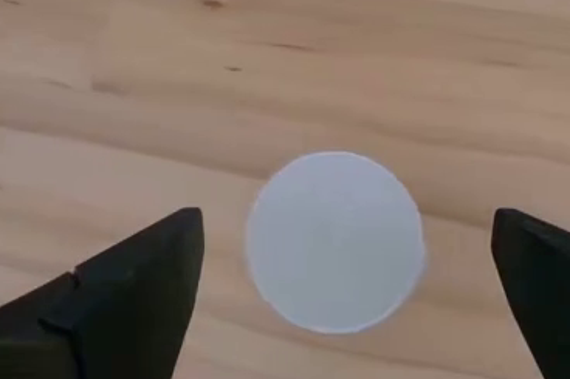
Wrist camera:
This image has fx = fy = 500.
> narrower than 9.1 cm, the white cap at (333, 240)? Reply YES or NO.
YES
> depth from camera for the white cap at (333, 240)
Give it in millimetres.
The white cap at (333, 240) appears at a camera distance of 126 mm.
